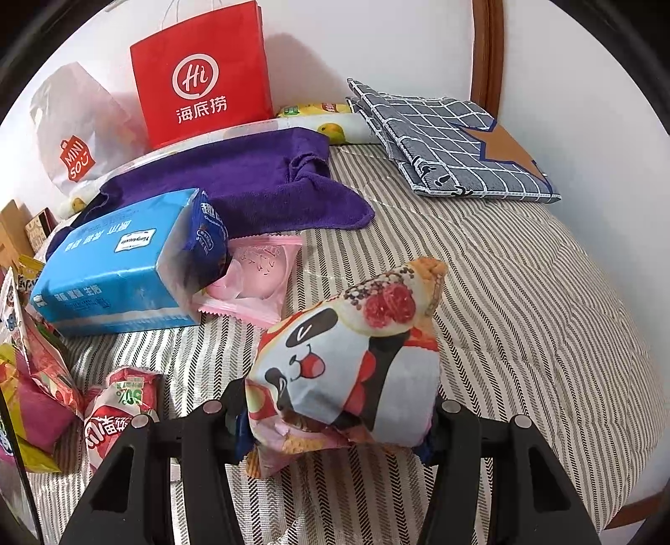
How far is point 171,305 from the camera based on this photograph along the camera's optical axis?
0.399 ft

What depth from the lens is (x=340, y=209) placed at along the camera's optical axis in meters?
0.198

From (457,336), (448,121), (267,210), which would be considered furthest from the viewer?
(448,121)

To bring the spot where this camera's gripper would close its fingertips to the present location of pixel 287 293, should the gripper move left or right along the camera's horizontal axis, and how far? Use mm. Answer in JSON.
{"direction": "left", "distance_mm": 28}

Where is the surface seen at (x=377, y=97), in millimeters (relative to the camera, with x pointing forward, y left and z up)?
(288, -67, 279)

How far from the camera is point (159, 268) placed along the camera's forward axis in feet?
0.341

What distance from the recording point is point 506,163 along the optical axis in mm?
268

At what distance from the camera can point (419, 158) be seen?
8.81 inches

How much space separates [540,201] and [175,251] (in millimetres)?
412

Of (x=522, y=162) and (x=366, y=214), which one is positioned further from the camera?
(x=522, y=162)

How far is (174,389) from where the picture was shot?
0.115m

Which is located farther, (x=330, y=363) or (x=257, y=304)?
(x=257, y=304)

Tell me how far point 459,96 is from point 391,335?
648mm

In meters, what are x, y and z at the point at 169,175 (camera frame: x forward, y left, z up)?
(0.302, 0.242, 0.174)

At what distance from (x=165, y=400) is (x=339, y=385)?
0.107m

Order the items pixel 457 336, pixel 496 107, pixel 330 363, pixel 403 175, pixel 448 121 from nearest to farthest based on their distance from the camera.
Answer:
pixel 330 363 → pixel 457 336 → pixel 403 175 → pixel 448 121 → pixel 496 107

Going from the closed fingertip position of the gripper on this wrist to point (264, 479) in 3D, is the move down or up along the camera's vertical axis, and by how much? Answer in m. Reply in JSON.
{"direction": "down", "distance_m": 0.045}

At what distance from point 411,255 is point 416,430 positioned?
13.8 centimetres

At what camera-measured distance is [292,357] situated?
0.073 m

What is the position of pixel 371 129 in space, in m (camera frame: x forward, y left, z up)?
(0.321, -0.060, 0.238)

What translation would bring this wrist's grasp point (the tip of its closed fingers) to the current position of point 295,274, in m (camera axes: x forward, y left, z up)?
(0.039, 0.025, 0.048)

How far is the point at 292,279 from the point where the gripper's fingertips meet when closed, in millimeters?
64

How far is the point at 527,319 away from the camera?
0.450 ft

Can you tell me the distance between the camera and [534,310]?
14.1 cm

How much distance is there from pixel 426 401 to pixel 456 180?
0.752 feet

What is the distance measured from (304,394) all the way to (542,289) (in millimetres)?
201

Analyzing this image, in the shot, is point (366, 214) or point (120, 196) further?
point (120, 196)
